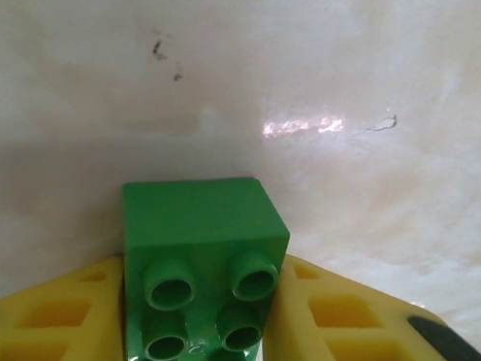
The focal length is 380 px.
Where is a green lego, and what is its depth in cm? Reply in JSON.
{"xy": [207, 241], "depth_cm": 7.1}
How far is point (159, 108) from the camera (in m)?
0.076
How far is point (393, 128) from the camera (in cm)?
9.2
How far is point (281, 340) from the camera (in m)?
0.062
